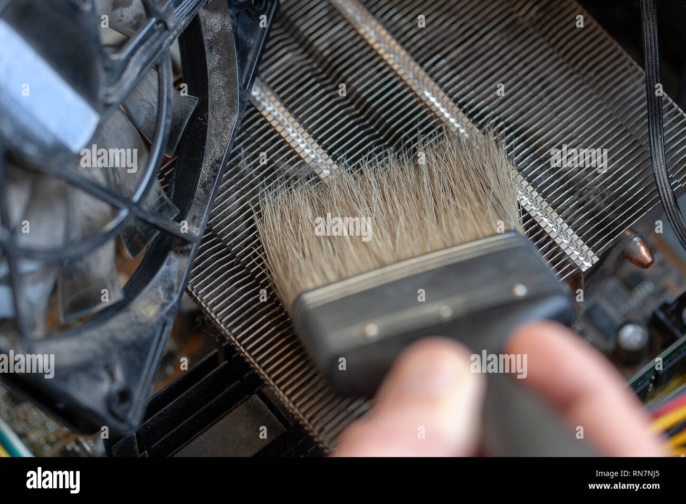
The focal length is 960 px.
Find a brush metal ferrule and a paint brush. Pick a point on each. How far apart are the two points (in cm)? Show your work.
Brush metal ferrule: at (427, 307), depth ~ 17.8 cm
Paint brush: at (417, 273), depth ~ 18.4 cm
Difference across the image ~ 0.6 cm
Depth difference = 18.4 - 17.8 = 0.6 cm
Straight-line distance = sqrt(difference across the image**2 + depth difference**2) = sqrt(0.6**2 + 0.6**2) = 0.8 cm
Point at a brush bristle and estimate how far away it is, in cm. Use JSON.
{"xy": [393, 211], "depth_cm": 20.6}
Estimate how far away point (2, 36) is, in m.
0.161
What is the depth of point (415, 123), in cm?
23.3
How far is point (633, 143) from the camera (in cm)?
22.9
